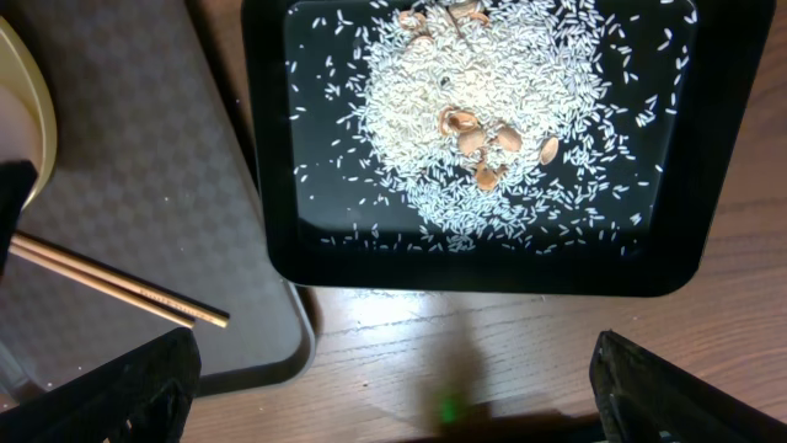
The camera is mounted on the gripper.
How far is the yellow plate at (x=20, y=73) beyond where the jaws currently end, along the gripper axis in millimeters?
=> 211 mm
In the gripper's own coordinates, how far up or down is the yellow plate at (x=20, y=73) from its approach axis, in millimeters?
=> 50 mm up
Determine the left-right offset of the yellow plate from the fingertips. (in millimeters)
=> 251 mm left
